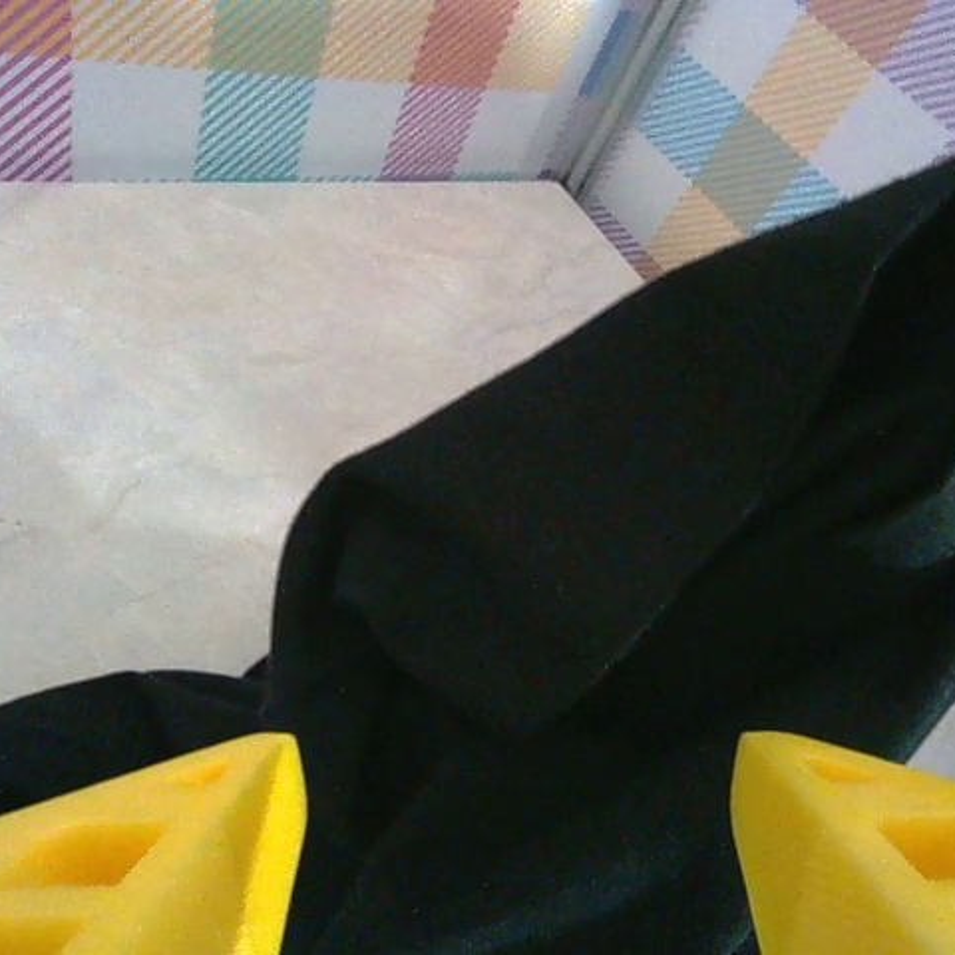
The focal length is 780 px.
how far do the fingers have to go forward to get to the black cloth located at (689, 532)
[inches] Answer in a sentence.
Answer:
Ignoring sideways offset, the black cloth located at (689, 532) is ahead of the fingertips along the gripper's pointing direction by 0.8 inches.
State whether the black cloth located at (689, 532) appears left or right of the gripper. Answer in a sentence.
Answer:
With the gripper as reference, the black cloth located at (689, 532) sits to the right.
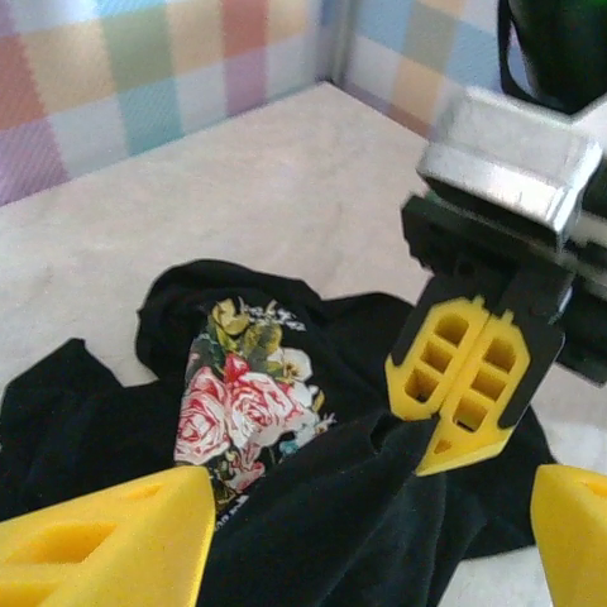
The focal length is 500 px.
how far do the fingers have to go forward to get to the black cloth located at (70, 411)
[inches] Answer in a sentence.
Answer:
Ignoring sideways offset, the black cloth located at (70, 411) is ahead of the fingertips along the gripper's pointing direction by 9.3 inches.
State whether the black cloth located at (70, 411) appears left or right of the gripper. Answer in a sentence.
Answer:
With the gripper as reference, the black cloth located at (70, 411) sits to the left.
